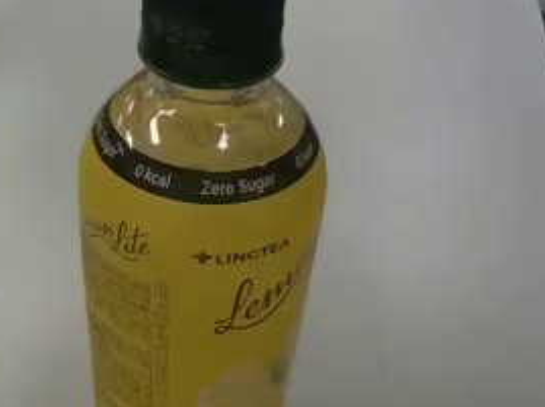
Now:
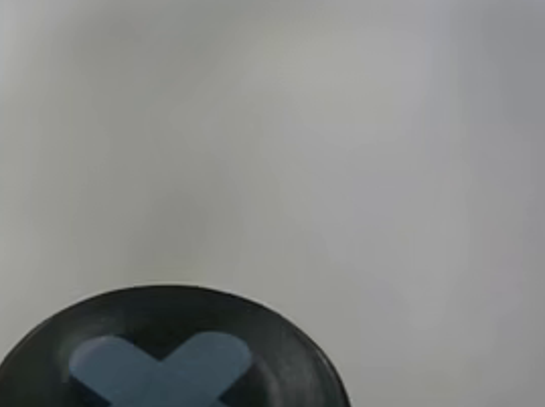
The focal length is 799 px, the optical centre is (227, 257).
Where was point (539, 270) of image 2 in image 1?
[455, 112]
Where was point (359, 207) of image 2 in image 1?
[315, 67]
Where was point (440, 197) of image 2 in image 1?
[381, 61]
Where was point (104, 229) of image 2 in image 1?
[110, 80]
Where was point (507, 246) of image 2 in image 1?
[431, 95]
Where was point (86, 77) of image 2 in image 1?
out of view
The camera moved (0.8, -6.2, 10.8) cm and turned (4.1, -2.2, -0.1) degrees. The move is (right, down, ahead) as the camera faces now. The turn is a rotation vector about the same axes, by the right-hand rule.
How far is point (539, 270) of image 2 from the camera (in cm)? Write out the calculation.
In image 1: (455, 112)
Lens distortion: small
With the camera's turn undone = (455, 112) rotated by (-4.1, 2.2, 0.1) degrees = (486, 169)
Disparity in y = 169 − 270 = -101 px
Pixels from centre = 169 − 257 = -88 px
Depth = (focal length × move down − pixels from centre × move ahead) ÷ disparity = (799 × (-6.2) − (-88) × 10.8) ÷ (-101) = (-4953.8 − (-950.4)) ÷ (-101) = -4003.4 ÷ (-101) = 39.6 cm
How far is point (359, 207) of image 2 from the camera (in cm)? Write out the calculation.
In image 1: (315, 67)
Lens distortion: small
With the camera's turn undone = (315, 67) rotated by (-4.1, 2.2, 0.1) degrees = (345, 126)
Disparity in y = 126 − 207 = -81 px
Pixels from centre = 126 − 257 = -131 px
Depth = (focal length × move down − pixels from centre × move ahead) ÷ disparity = (799 × (-6.2) − (-131) × 10.8) ÷ (-81) = (-4953.8 − (-1414.8)) ÷ (-81) = -3539 ÷ (-81) = 43.7 cm
